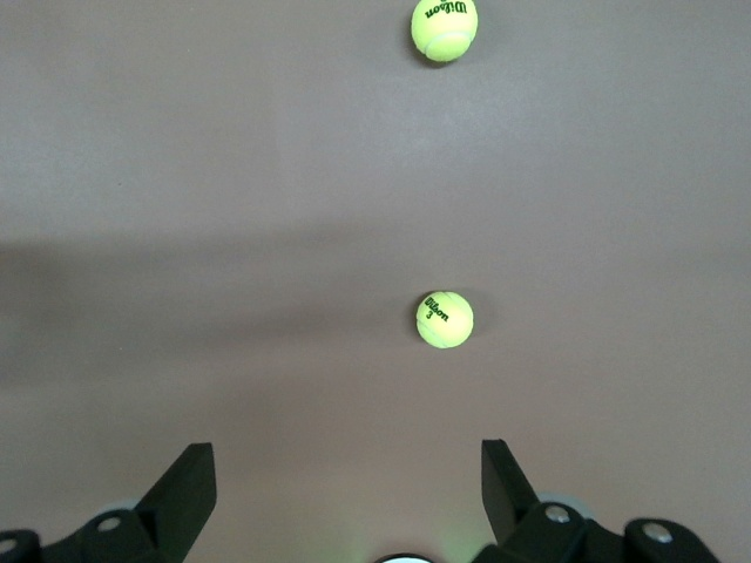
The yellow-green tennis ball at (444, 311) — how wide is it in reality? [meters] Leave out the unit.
0.064
